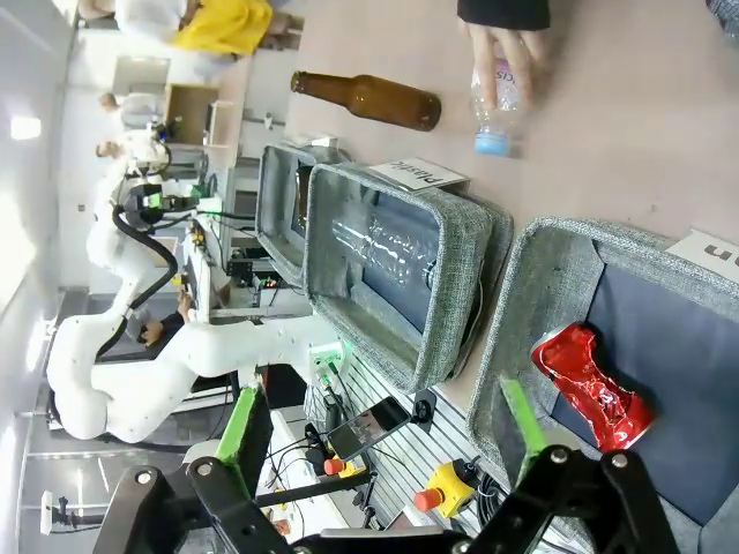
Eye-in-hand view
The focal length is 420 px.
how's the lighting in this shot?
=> it's bright, with some washed-out glare around the ceiling lights.
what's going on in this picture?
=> a gripper camera looks sideways over a lab table with fabric bins for sorting recyclables, while a hand holds a plastic bottle and a white robot arm stands nearby.
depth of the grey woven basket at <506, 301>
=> around 32.5 centimetres
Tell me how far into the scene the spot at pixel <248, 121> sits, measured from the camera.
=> around 223.3 centimetres
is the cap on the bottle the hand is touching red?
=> no, that bottle's cap is blue.
